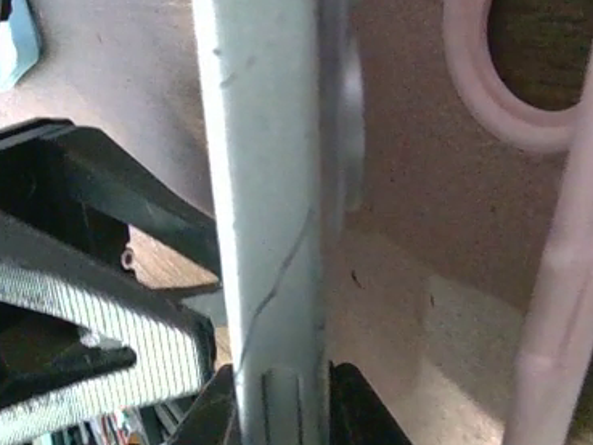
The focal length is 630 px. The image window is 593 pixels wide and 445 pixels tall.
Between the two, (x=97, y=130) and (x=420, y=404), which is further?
(x=97, y=130)

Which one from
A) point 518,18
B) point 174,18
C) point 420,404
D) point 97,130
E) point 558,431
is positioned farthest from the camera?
point 97,130

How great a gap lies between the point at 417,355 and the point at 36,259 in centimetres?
7.9

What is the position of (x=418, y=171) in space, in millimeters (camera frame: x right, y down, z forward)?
(19, -8, 96)

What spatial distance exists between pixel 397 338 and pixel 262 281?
6.8 centimetres

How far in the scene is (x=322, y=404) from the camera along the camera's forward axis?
6.6 centimetres

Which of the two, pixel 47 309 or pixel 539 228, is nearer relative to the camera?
pixel 539 228

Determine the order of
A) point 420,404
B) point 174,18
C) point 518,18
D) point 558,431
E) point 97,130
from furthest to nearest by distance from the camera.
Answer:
point 97,130 > point 174,18 > point 420,404 > point 558,431 > point 518,18

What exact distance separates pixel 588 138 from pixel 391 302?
0.058 m

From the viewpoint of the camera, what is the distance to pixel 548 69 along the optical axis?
7.1 centimetres

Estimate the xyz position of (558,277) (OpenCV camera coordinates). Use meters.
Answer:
(0.032, 0.007, 0.078)

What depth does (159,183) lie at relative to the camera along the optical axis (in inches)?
6.64

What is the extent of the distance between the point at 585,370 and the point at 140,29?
0.470 feet

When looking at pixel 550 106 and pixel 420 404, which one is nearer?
pixel 550 106

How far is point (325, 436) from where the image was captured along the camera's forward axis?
0.069 metres

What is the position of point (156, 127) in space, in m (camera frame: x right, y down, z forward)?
(-0.044, -0.030, 0.195)

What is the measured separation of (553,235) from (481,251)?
0.016m

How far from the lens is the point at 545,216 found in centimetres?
8.0

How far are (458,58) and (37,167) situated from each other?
0.137 m

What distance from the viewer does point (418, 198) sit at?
3.89 inches

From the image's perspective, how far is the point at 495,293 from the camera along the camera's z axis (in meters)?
0.093

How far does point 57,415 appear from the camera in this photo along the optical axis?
0.139 metres

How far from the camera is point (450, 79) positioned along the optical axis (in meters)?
0.083
